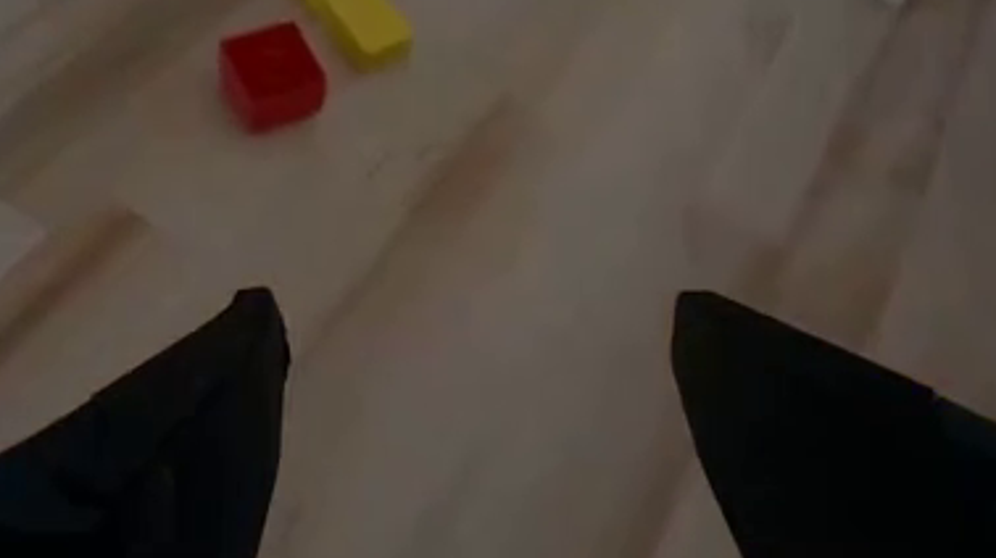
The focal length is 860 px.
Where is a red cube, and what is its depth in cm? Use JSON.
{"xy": [267, 64], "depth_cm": 32.1}
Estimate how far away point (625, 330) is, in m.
0.329
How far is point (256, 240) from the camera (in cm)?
31.1
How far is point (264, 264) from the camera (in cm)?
30.7
